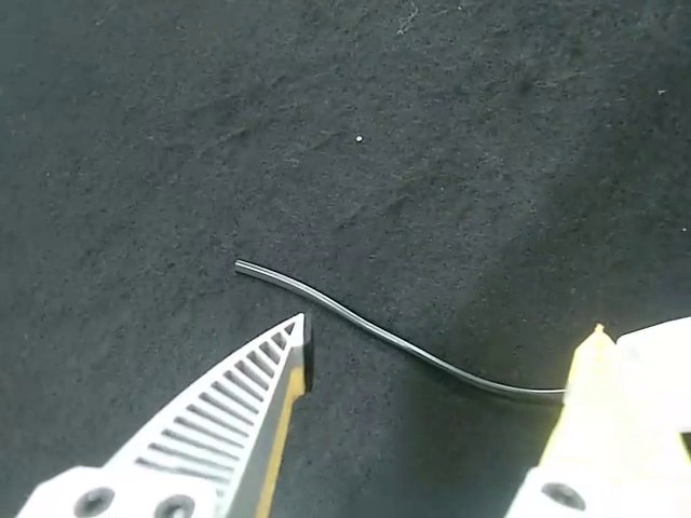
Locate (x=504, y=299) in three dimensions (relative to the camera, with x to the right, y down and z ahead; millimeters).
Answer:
(59, 16, 169)

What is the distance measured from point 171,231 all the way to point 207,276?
0.03 meters

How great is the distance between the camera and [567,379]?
160 millimetres

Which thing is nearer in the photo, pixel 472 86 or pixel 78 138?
pixel 472 86

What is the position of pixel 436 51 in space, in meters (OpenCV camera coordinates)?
(0.040, -0.079, 0.193)

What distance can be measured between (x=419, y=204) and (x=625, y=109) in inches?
3.09

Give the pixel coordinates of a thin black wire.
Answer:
[356,317]

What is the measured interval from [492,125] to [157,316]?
0.15 m

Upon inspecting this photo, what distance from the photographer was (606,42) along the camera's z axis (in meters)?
0.18

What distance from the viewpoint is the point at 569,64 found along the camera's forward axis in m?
0.18

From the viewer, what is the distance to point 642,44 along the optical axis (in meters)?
0.18

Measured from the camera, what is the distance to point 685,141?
167 millimetres

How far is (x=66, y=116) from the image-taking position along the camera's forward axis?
224 mm

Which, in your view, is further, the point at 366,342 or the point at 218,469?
the point at 366,342

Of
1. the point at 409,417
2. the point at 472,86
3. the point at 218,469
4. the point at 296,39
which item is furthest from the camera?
the point at 296,39

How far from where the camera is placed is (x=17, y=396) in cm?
20.0

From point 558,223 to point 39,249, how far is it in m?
0.21

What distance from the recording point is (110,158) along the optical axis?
215 millimetres
